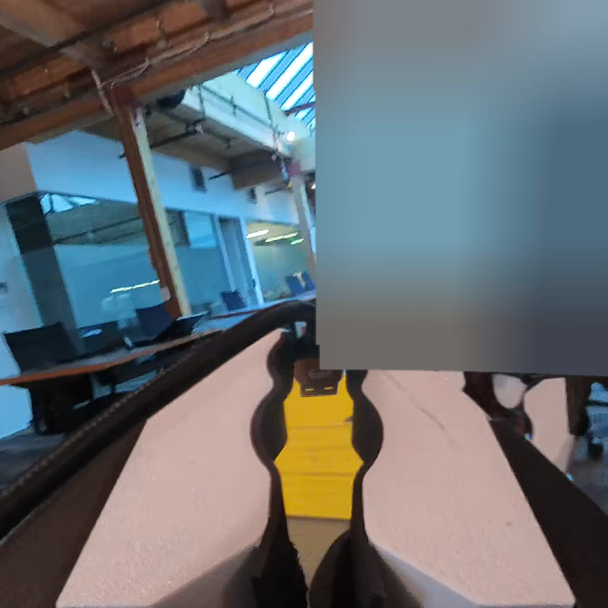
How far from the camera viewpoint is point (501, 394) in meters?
0.33

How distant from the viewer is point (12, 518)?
0.07 meters

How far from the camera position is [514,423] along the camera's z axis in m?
0.32

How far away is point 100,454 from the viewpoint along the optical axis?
0.274ft

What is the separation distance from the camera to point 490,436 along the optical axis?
0.09m

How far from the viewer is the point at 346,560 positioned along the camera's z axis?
341mm

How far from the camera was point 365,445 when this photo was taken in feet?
0.32

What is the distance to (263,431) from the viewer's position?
3.62 inches
